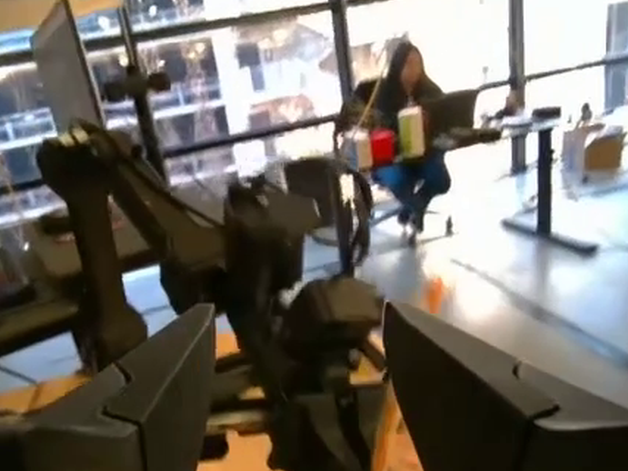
Could you check which is nearer to the camera, point (277, 127) or point (178, 284)? Reply in plain English. Answer: Closer: point (178, 284)
Could you tell me how far apart point (213, 80) and point (462, 221) really are (feet)? Reply in plain English. Answer: 7.2ft
What's the range from the camera to point (213, 80) (feet)? Reply in plain English. Answer: I'd estimate 11.5ft.
What's the camera depth reading for point (596, 192) (feet)? Reply in plain English. Answer: Approximately 12.9ft.
Distance of point (125, 8) from the lens (feet)? Reply in plain English. Answer: About 10.1ft.
